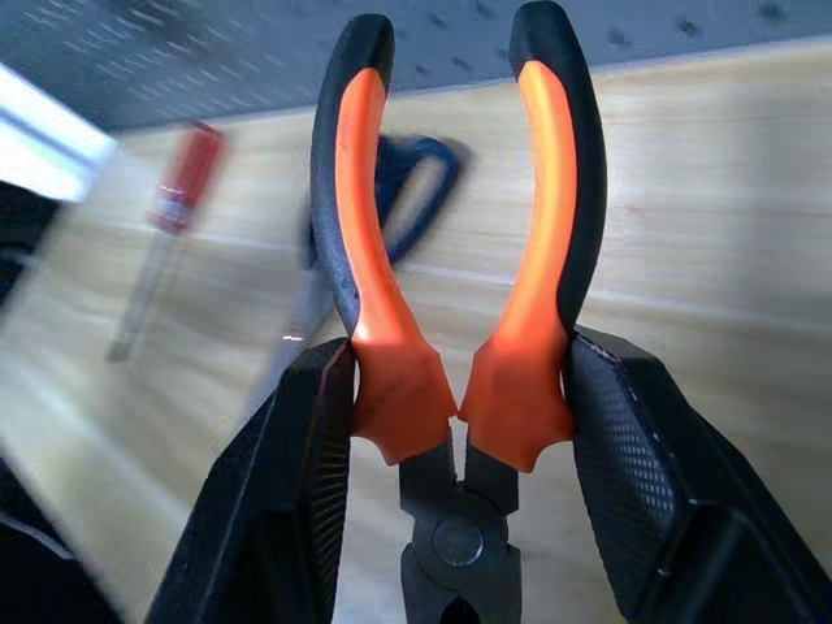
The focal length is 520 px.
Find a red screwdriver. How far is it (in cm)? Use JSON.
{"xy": [180, 194], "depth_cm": 36.6}
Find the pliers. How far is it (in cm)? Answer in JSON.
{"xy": [460, 564], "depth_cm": 8.9}
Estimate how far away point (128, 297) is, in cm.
38.2
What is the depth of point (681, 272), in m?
0.163
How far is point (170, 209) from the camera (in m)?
0.369
